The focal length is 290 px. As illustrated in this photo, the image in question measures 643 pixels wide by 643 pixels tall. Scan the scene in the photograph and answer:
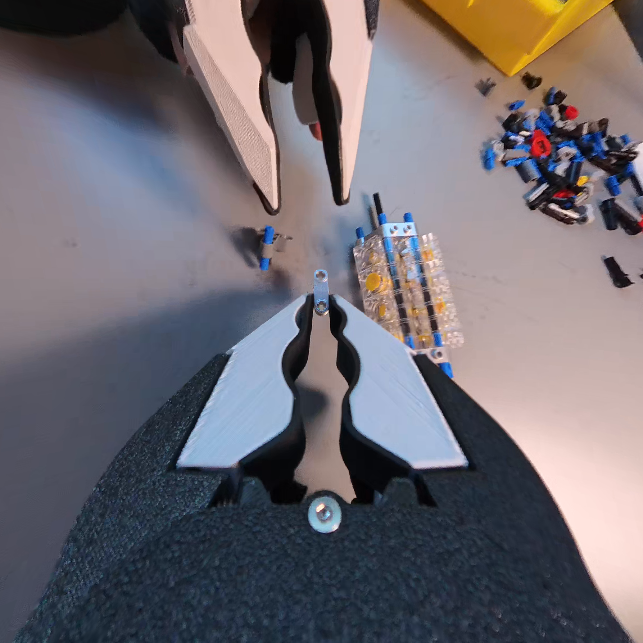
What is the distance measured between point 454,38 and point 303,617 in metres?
0.378

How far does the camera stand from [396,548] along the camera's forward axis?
4.6 cm

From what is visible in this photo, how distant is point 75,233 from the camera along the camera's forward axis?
0.164 meters

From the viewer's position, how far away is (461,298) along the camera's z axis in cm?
18.6

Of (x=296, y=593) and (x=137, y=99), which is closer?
(x=296, y=593)

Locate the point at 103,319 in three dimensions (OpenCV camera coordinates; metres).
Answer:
(-0.114, -0.001, 0.153)

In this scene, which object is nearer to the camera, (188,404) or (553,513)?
(553,513)

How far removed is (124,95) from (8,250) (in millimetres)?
121

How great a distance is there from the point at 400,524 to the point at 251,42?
156 mm

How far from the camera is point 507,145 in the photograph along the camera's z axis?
0.732 feet

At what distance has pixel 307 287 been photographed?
0.571ft

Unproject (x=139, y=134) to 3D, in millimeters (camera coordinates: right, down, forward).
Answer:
(-114, -117, 187)

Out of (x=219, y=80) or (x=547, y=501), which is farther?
(x=219, y=80)

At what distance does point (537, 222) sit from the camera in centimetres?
21.2

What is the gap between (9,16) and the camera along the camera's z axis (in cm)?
18.9

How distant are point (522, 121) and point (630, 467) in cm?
25.9

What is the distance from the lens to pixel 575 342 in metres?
0.188

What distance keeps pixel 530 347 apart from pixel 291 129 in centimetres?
21.6

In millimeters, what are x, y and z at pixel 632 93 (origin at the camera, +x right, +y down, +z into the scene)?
(288, -210, 271)

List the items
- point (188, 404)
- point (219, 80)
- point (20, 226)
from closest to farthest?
1. point (188, 404)
2. point (219, 80)
3. point (20, 226)

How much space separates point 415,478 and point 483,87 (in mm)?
313

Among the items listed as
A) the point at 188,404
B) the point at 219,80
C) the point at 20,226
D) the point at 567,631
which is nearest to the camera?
the point at 567,631

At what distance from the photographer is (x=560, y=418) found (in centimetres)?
17.1
